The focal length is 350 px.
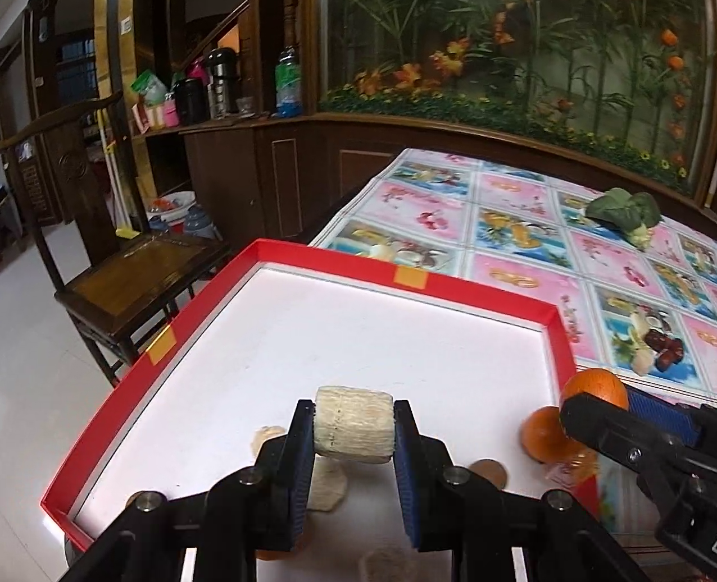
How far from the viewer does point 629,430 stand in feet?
0.276

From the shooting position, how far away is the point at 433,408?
0.193m

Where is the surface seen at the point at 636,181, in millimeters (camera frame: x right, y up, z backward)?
(1103, 466, -999)

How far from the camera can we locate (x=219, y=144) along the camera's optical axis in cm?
134.6

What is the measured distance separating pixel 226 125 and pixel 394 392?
1450 mm

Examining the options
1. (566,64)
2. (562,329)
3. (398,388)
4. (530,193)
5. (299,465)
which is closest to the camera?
(299,465)

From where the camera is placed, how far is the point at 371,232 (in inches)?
14.66

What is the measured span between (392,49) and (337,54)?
23.9cm

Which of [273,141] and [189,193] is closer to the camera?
[273,141]

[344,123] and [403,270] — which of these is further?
[344,123]

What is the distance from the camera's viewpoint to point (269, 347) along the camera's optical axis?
0.729ft

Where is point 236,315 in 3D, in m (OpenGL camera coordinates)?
(-0.091, -0.017, -0.246)

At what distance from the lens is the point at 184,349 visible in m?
0.207

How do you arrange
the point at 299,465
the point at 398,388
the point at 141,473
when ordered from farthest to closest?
the point at 398,388 → the point at 141,473 → the point at 299,465

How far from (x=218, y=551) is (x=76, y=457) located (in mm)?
139

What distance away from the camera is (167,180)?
1.779 m

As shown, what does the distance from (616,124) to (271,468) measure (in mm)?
1615

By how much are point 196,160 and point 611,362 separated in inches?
66.44

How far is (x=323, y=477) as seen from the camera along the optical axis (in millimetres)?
137

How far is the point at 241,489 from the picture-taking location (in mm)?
68

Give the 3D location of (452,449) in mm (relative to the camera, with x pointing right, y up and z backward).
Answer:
(52, -86, -170)

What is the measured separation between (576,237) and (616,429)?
0.420 meters

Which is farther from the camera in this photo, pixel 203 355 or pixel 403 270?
pixel 403 270
